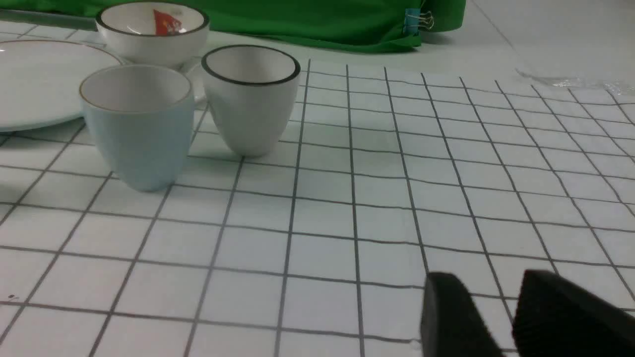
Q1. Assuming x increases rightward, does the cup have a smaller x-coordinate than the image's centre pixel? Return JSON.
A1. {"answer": "yes"}

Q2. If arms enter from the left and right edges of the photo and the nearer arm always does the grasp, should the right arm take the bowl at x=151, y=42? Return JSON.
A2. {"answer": "no"}

